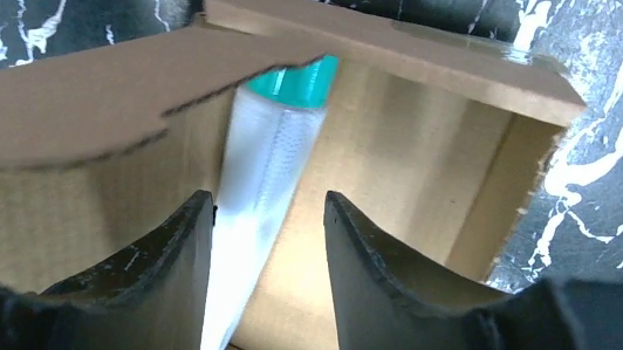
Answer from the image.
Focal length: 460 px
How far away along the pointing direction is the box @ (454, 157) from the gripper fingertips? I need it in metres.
0.026 meters

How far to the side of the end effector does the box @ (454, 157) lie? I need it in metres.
0.069 meters to the right

